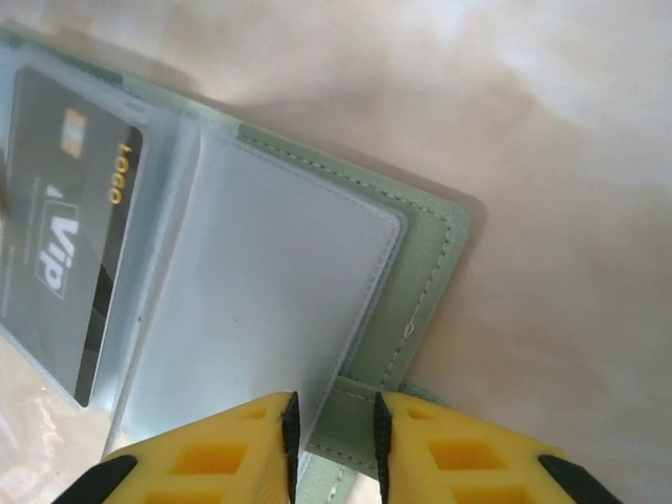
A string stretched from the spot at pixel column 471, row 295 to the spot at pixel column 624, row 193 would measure 1.3 in.
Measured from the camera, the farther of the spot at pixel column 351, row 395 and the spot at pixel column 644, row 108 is the spot at pixel column 351, row 395.
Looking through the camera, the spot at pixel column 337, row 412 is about 3.9 in away.
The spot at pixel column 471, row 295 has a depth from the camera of 3.4 in.
